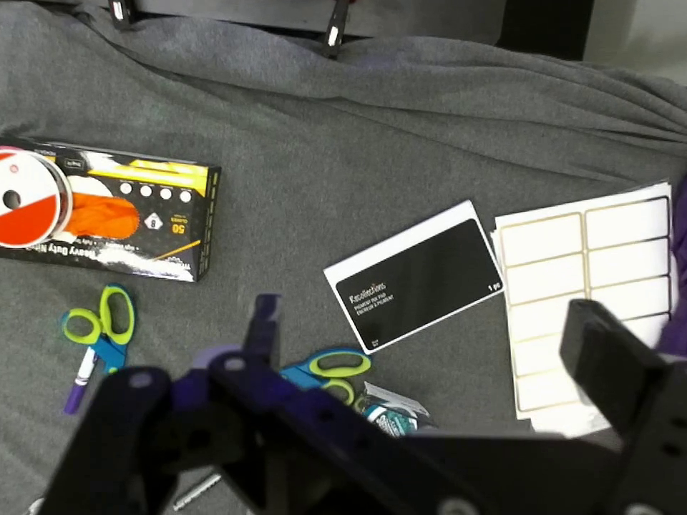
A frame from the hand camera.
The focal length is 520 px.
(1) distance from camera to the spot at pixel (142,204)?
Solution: 599 millimetres
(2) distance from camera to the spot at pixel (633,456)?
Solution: 81 millimetres
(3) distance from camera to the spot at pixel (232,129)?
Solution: 612 millimetres
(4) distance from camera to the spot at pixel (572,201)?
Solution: 658 millimetres
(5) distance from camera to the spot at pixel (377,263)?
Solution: 648 millimetres
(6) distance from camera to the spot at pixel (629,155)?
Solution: 651 millimetres
